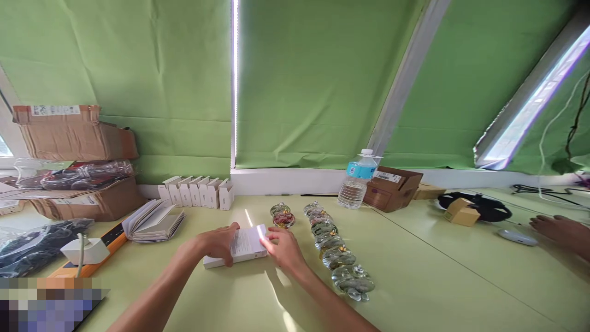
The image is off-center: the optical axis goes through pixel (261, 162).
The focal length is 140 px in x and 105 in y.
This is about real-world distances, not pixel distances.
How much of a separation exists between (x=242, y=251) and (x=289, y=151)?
551 mm

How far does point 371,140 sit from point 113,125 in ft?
3.556

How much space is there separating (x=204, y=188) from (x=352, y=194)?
22.82 inches

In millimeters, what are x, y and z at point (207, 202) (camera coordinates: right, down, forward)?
(-209, 203, 554)

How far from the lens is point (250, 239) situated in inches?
14.33

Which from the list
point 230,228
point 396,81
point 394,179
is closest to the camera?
point 230,228

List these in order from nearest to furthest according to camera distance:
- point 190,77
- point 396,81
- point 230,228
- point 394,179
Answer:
1. point 230,228
2. point 190,77
3. point 394,179
4. point 396,81

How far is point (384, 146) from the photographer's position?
732 mm

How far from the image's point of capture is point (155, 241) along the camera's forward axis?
398 millimetres

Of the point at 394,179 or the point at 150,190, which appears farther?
the point at 150,190

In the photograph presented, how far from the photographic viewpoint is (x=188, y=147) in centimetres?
58.5

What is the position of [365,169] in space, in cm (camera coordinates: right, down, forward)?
(36.9, 3.2, 51.5)

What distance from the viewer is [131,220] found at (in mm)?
379

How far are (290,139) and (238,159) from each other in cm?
28.3

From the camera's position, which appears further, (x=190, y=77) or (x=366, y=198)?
(x=366, y=198)

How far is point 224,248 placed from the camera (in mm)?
285

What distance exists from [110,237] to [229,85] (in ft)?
2.277

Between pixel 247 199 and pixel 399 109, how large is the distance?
852 mm

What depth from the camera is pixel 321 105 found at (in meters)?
0.654

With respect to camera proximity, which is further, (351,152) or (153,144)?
(351,152)

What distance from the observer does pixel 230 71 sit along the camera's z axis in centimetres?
49.0

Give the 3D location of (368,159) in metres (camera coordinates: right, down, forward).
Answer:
(0.377, -0.017, 0.513)

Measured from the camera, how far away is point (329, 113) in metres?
0.676
